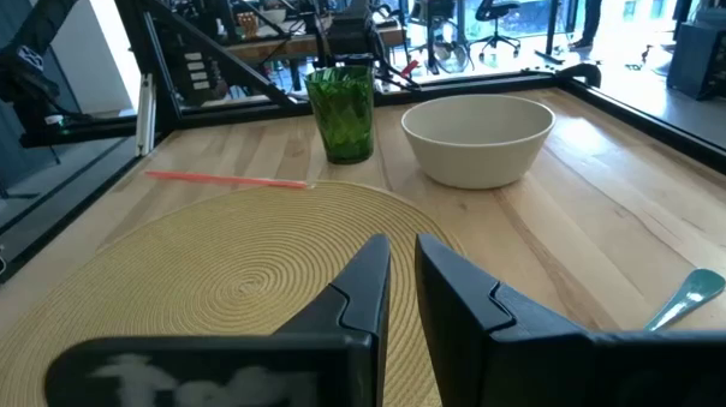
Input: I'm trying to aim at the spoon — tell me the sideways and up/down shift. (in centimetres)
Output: 22.9 to the right, then 10.8 down
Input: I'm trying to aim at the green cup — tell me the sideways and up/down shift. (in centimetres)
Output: 4.8 to the left, then 0.6 up
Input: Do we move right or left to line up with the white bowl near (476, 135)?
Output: right
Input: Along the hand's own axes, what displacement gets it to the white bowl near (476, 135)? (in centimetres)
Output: 12.5 to the right, then 5.9 down, then 41.0 forward
